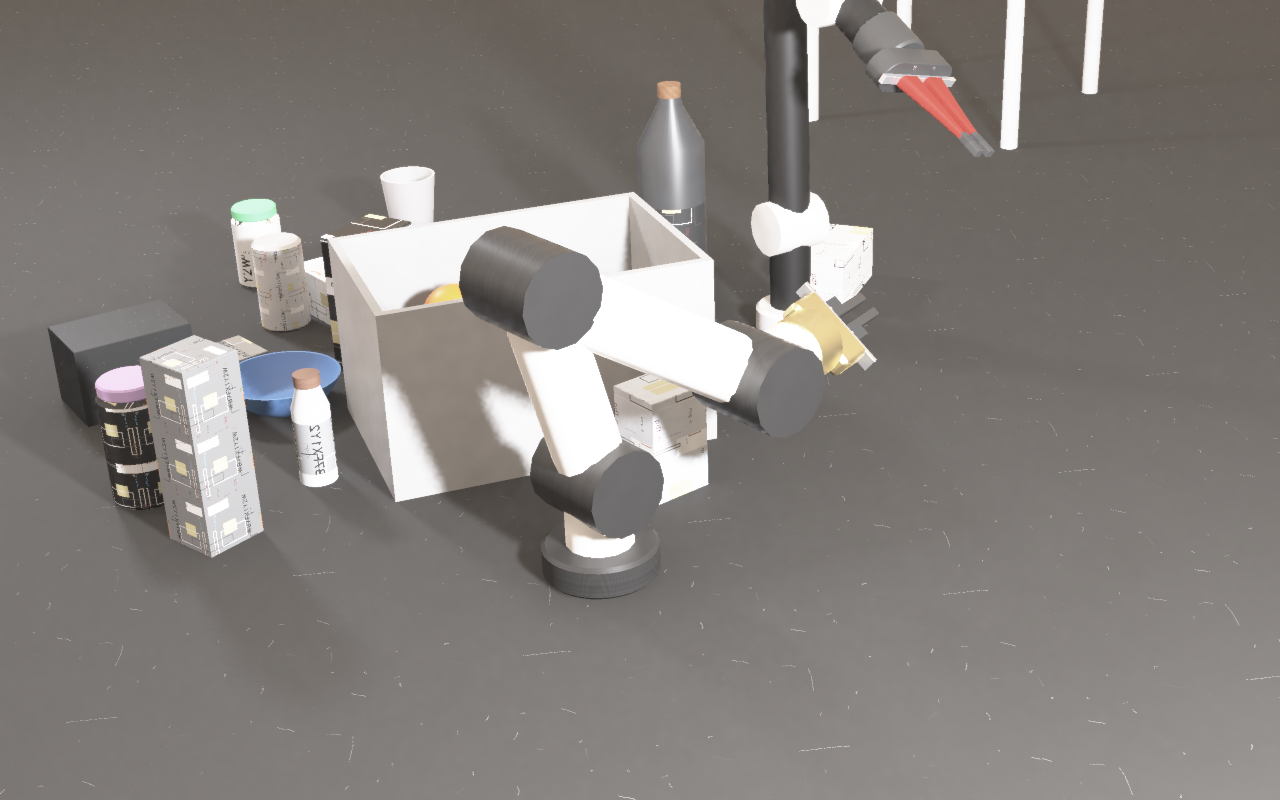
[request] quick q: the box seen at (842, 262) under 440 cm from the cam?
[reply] Yes
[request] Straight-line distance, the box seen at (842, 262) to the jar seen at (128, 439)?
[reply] 96 cm
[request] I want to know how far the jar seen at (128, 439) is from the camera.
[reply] 191 cm
